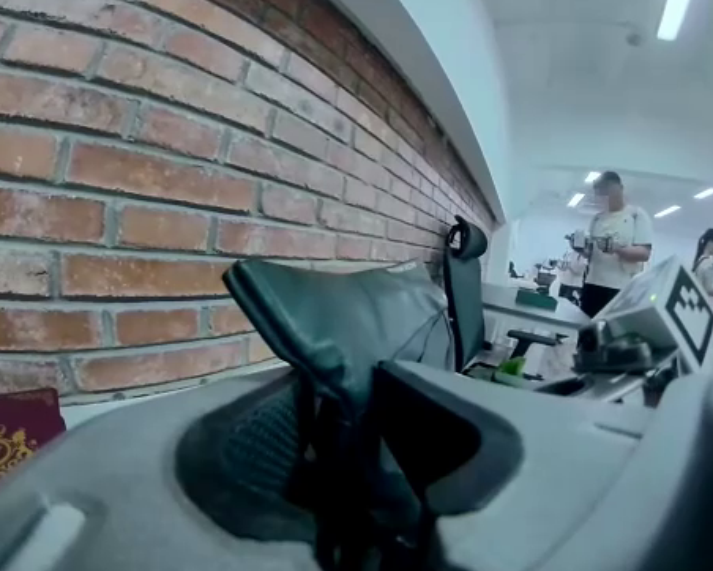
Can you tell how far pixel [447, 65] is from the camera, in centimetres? 41.7
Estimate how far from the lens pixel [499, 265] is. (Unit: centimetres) 232.8
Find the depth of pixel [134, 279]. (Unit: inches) 8.3
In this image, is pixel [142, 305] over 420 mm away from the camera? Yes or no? No.
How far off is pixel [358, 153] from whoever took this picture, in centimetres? 45.4
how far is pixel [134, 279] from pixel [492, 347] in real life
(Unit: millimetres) 2985
